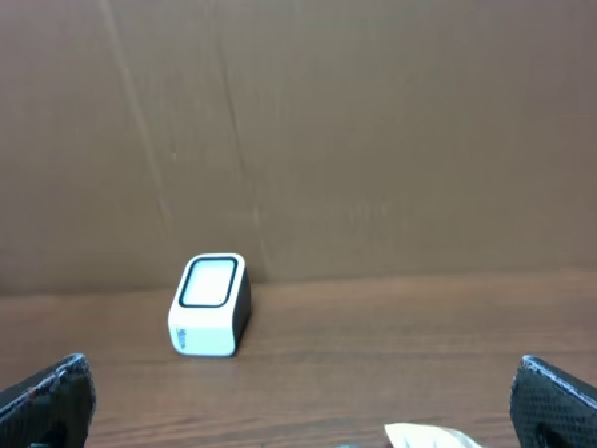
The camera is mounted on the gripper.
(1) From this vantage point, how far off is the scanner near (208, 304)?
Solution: 56.5 cm.
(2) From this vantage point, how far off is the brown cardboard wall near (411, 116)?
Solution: 56.4 cm.
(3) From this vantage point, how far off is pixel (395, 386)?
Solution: 48.6 cm.
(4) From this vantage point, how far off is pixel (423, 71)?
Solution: 53.8 cm.
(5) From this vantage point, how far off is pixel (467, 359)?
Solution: 50.5 cm.
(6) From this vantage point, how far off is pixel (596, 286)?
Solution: 58.0 cm.
